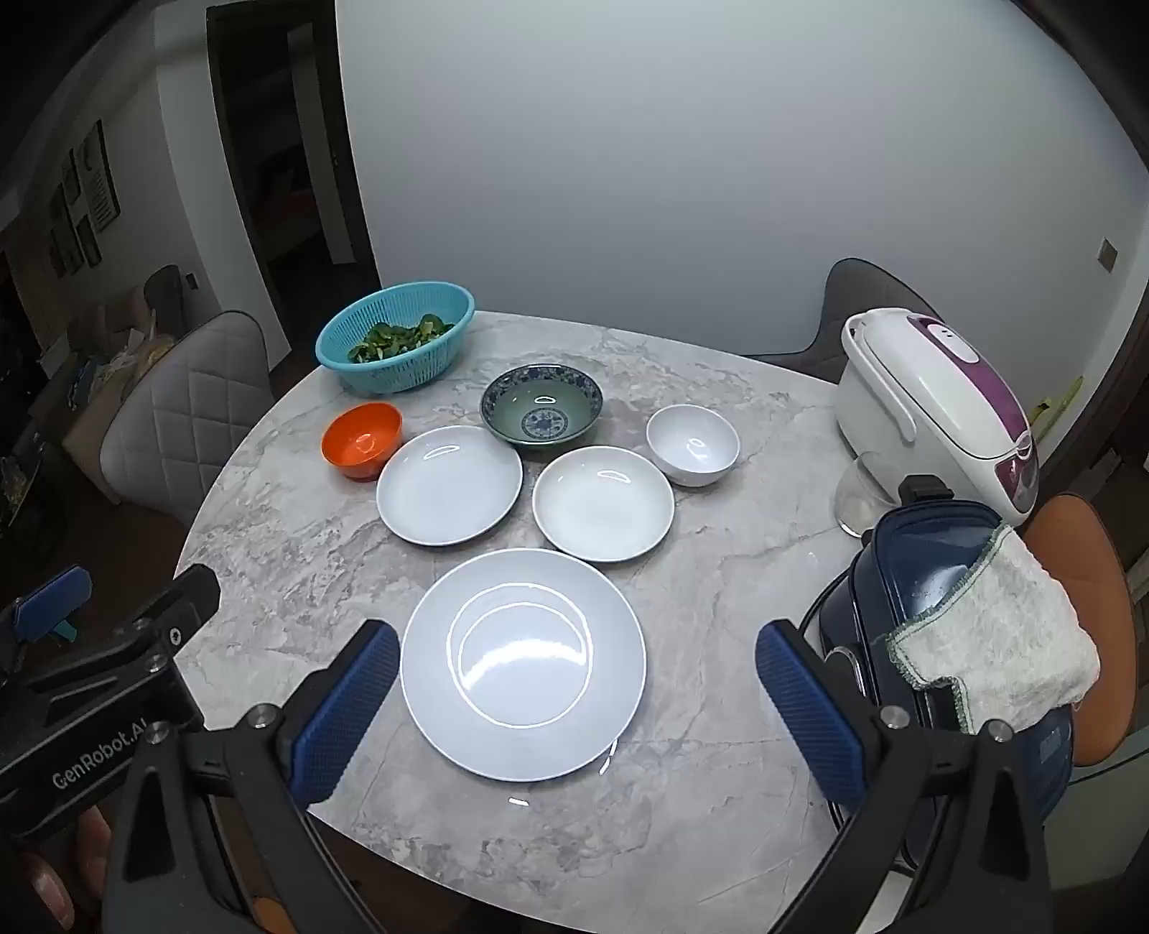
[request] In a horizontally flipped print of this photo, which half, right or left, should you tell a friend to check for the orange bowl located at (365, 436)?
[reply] right
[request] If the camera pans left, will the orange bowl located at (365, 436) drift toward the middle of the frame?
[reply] yes
